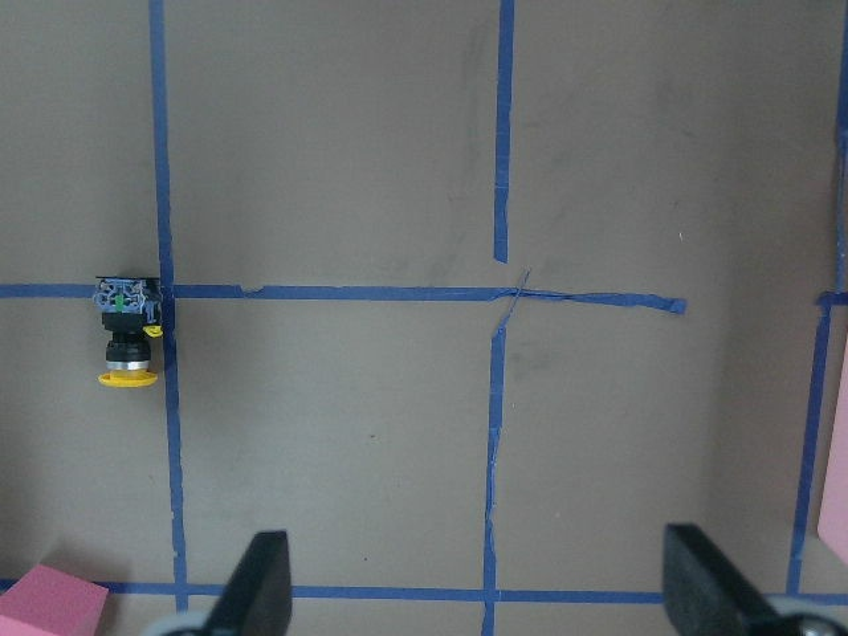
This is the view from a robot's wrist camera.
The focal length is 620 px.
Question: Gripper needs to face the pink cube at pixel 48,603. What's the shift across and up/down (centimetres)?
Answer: Left by 29 centimetres; down by 18 centimetres.

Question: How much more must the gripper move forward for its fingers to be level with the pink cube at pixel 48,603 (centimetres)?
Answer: ~27 centimetres.

